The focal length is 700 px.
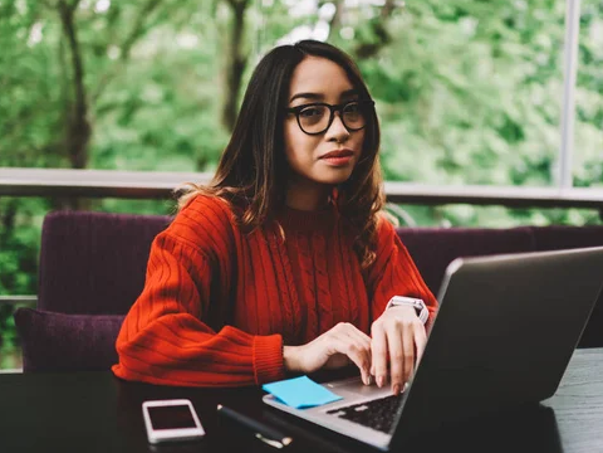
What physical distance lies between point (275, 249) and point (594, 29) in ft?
9.94

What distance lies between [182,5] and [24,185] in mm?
1843

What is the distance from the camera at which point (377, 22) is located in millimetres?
3994

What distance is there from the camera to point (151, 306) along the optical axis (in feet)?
3.86

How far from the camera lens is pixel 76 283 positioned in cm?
179

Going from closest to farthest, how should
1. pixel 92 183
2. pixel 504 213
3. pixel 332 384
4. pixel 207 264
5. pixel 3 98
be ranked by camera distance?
pixel 332 384 → pixel 207 264 → pixel 92 183 → pixel 3 98 → pixel 504 213

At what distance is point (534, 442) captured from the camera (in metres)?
0.88

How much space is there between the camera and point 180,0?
3.78 metres

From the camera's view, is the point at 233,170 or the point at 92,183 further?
the point at 92,183

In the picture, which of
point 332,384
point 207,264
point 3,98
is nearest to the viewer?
point 332,384

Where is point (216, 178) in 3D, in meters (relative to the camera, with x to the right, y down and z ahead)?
(-0.18, -0.10, 1.50)

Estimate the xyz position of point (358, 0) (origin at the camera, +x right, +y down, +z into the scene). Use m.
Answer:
(0.32, -1.28, 3.93)

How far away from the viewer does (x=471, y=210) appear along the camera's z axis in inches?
159

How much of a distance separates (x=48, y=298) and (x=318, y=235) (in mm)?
740

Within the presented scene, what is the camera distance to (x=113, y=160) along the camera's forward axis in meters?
3.92

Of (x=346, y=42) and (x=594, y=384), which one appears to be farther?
(x=346, y=42)

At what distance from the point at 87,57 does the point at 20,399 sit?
3037 mm

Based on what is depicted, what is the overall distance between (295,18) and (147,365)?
291 cm

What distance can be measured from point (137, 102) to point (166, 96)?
0.54 ft

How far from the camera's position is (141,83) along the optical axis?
3919mm

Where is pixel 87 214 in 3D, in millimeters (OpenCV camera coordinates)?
(-561, -31, 1840)

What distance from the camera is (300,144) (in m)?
1.37

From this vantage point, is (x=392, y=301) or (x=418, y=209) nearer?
(x=392, y=301)
